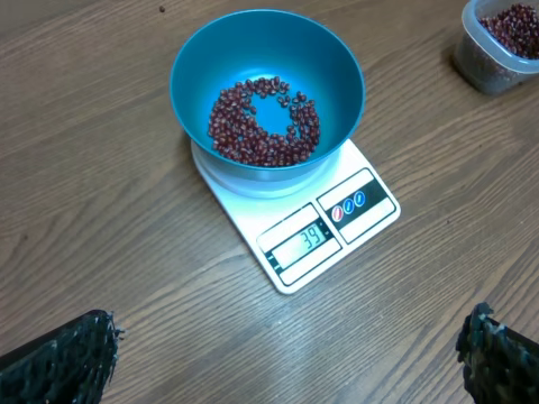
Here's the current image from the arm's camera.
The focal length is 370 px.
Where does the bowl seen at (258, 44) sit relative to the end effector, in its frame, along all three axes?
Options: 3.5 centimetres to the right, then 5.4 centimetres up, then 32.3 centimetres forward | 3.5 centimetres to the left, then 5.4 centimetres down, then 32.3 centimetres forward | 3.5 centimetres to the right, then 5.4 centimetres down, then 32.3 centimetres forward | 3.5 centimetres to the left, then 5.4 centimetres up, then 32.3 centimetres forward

3.5 centimetres to the left, then 5.4 centimetres up, then 32.3 centimetres forward

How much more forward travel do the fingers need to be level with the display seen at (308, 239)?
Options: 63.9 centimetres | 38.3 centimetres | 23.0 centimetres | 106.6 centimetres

23.0 centimetres

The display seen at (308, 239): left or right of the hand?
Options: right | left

right

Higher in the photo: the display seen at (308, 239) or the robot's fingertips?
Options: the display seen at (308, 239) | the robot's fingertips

the display seen at (308, 239)

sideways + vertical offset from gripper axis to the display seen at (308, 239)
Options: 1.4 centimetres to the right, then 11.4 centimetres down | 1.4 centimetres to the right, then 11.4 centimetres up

1.4 centimetres to the right, then 11.4 centimetres down

